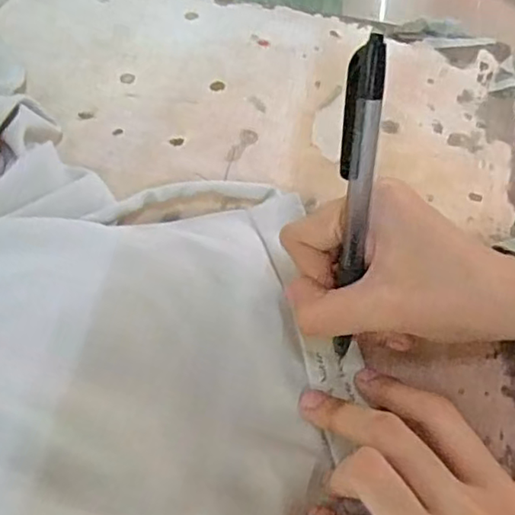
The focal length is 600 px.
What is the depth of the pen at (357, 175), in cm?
24.6
